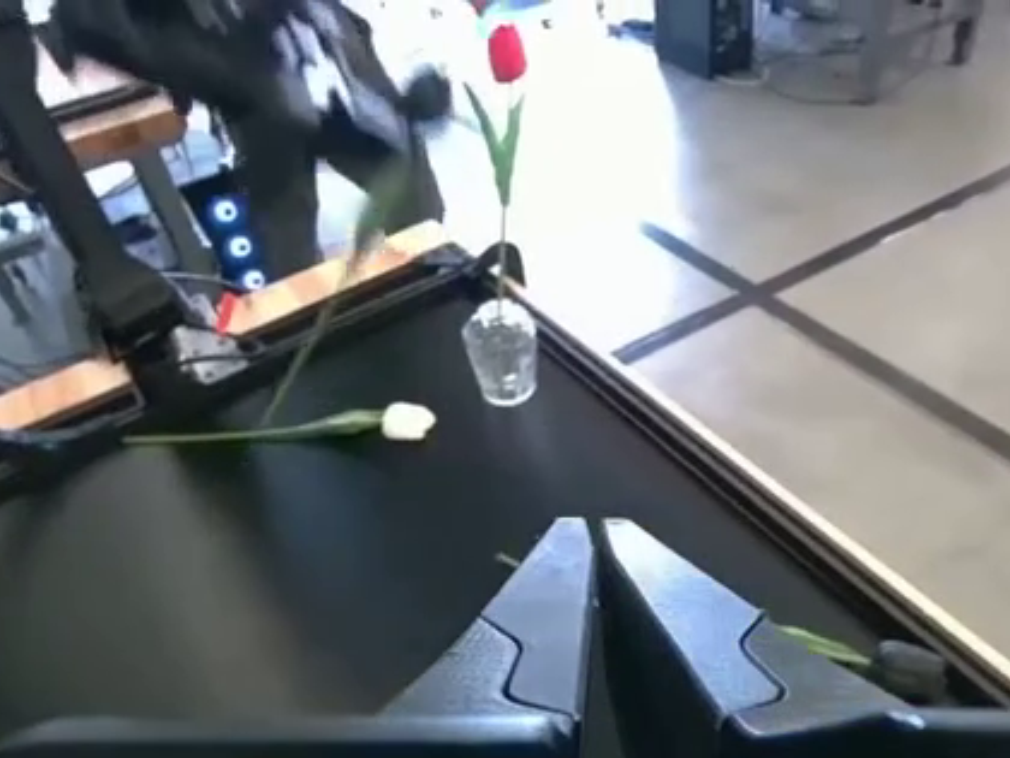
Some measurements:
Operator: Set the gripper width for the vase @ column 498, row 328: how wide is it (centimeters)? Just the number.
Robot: 6.6
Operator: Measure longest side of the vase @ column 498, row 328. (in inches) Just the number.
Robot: 4.0
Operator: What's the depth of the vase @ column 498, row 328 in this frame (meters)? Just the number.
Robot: 0.730
